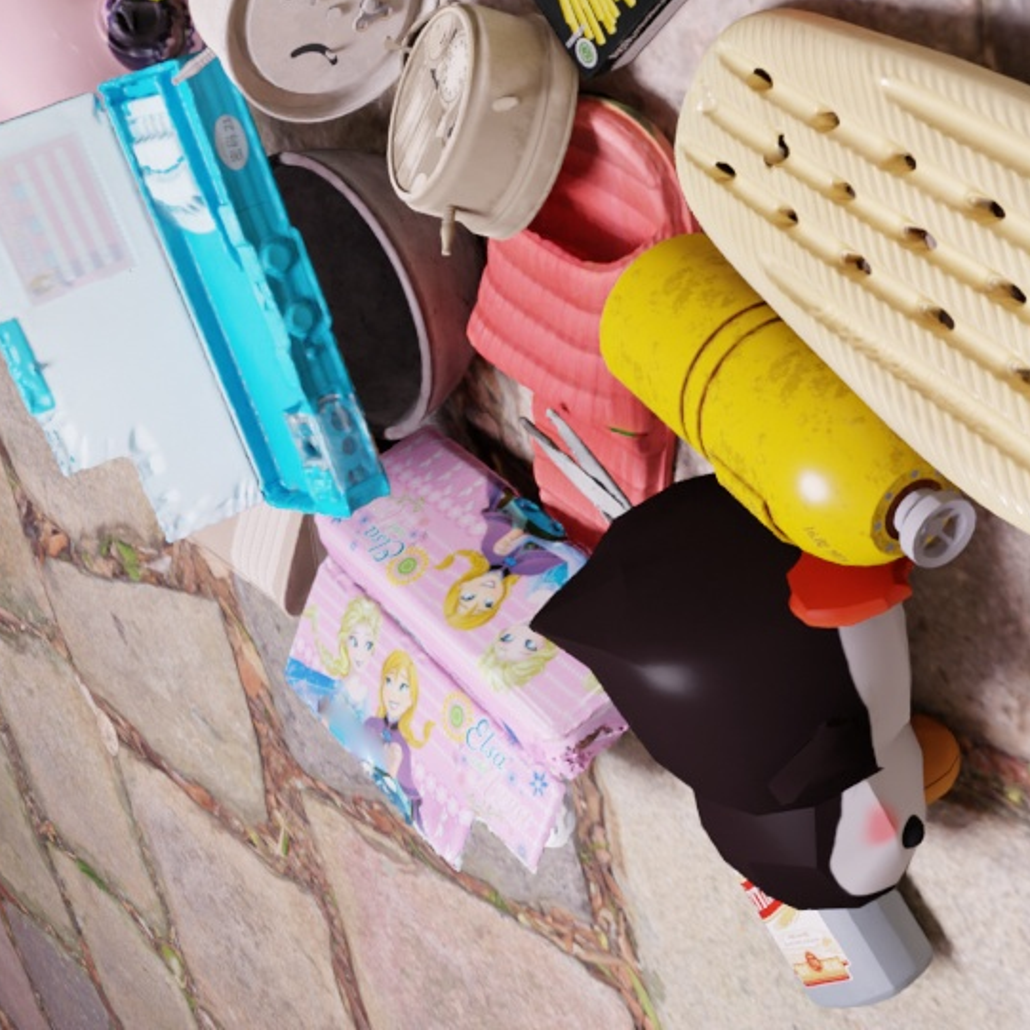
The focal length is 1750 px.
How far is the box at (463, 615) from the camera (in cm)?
82.2
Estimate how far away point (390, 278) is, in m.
0.802
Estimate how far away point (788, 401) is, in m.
0.584
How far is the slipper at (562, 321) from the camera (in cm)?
75.6
